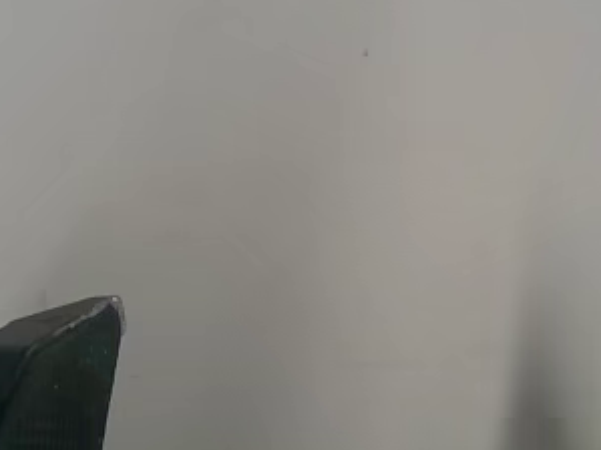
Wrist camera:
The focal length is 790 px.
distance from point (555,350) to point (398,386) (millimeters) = 28
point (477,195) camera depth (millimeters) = 142
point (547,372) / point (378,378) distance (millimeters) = 29
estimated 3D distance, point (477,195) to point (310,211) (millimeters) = 31
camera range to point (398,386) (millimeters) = 124
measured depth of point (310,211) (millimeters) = 139
